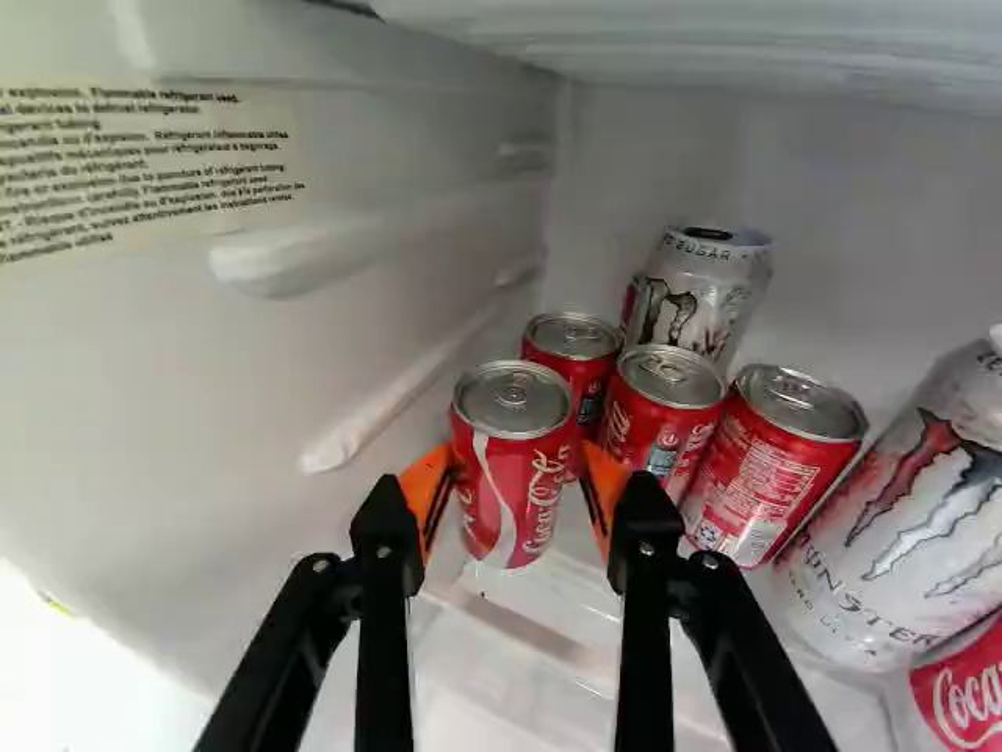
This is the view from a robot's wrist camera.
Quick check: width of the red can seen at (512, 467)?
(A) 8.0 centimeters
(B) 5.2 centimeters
B
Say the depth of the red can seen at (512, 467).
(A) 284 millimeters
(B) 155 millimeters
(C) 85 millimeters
B
